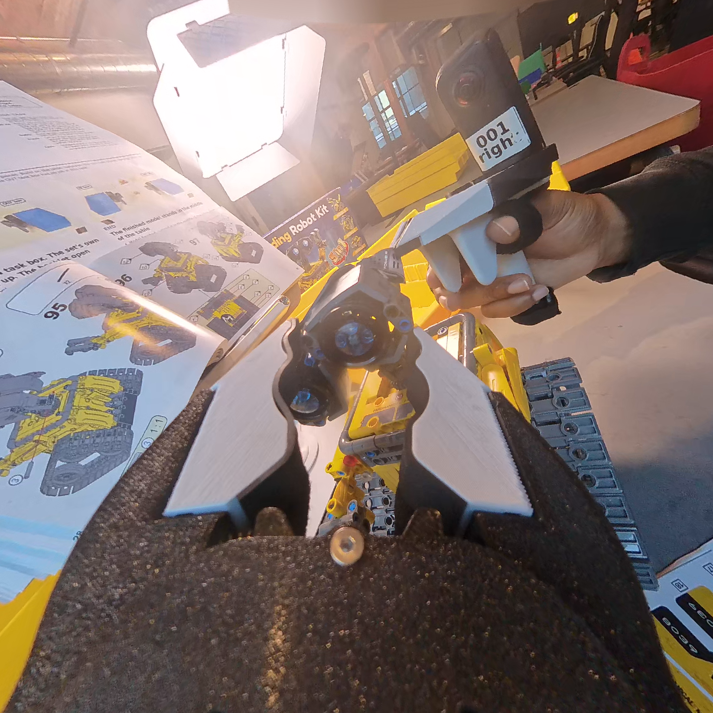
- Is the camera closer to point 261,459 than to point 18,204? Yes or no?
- Yes.
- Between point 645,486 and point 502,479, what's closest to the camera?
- Point 502,479.
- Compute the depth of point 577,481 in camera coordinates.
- 6.7 cm.
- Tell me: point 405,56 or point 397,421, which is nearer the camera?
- Point 397,421.
